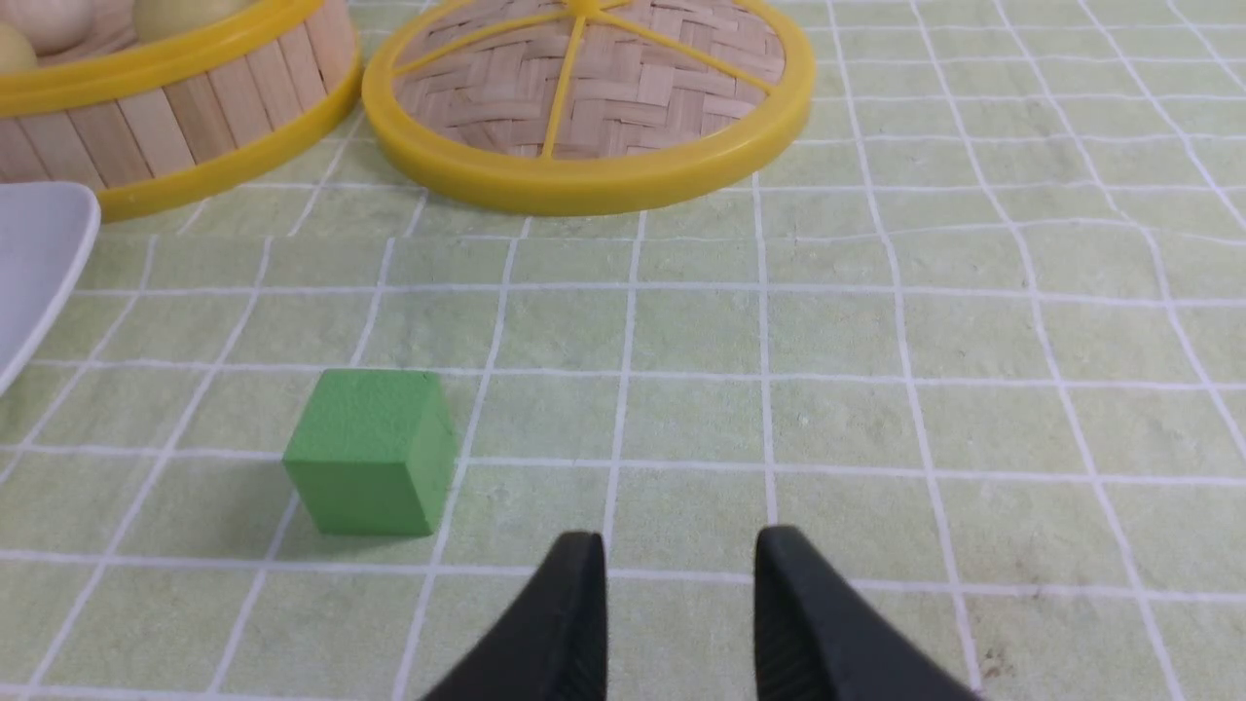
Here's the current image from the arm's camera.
Q1. How far does the green cube lie from the point of view of this shot (inches)?
A1. 9.4 inches

Q2. gripper aperture needed for the green cube (inches)?
A2. 2.0 inches

Q3. What's the distance from my viewpoint to the lid (inches)?
A3. 15.2 inches

